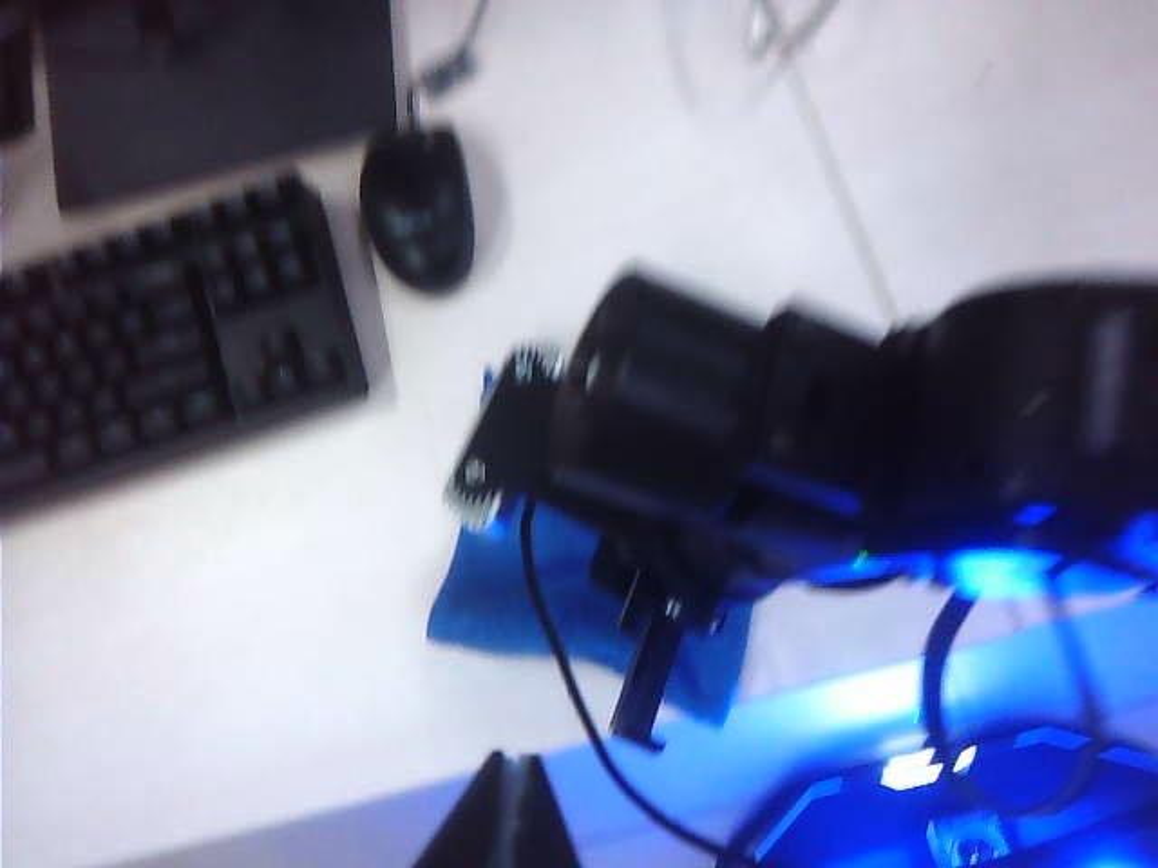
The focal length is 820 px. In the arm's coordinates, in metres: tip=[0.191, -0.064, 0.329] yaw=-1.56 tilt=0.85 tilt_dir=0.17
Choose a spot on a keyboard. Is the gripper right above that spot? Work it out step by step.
Keyboard: pixel (165, 346)
Where the gripper would land: (681, 732)
Offset right in the picture ≈ -0.272 m
Offset up in the picture ≈ 0.190 m
Picture right, in the arm's axes = (cos(yaw), sin(yaw)) = (cos(-1.56), sin(-1.56)) = (0.011, -1.000)
Picture up, in the arm's axes = (-sin(yaw), cos(yaw)) = (1.000, 0.011)
Move = offset right × picture right + offset up × picture up = -0.272 × (0.011, -1.000) + 0.190 × (1.000, 0.011) = (0.187, 0.274) m
New position = tip + move = (0.191, -0.064) + (0.187, 0.274) = (0.378, 0.210) m
Distance to move = √(0.187² + 0.274²) = 0.332 m
Lined up (within 0.02 m)? 0.332 ≥ 0.02, so no
